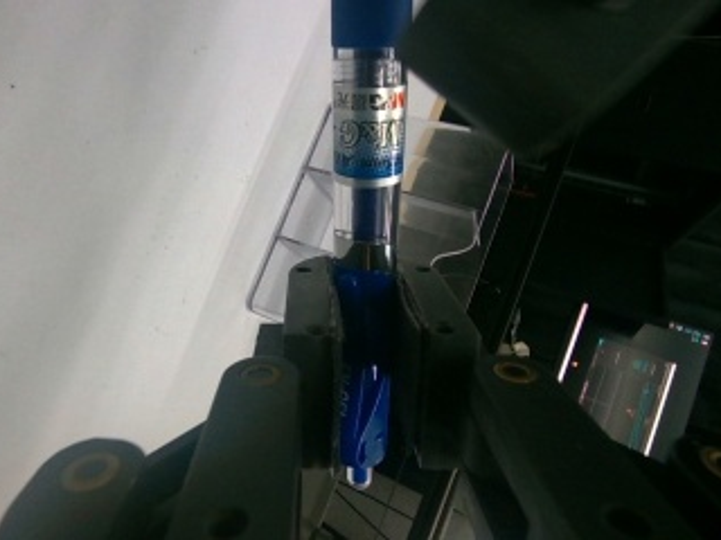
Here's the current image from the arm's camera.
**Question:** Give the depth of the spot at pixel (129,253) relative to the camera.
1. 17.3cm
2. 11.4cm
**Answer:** 1. 17.3cm

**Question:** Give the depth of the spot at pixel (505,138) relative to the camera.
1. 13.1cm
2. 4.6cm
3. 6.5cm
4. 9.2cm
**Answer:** 3. 6.5cm

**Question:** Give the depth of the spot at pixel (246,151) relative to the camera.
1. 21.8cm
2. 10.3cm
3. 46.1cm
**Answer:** 1. 21.8cm

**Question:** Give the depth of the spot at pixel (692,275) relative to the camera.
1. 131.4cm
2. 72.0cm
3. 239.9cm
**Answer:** 3. 239.9cm

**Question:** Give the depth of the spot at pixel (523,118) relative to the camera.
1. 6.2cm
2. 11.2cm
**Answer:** 1. 6.2cm

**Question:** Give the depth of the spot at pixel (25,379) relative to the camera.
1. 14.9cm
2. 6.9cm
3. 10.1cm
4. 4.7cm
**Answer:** 1. 14.9cm

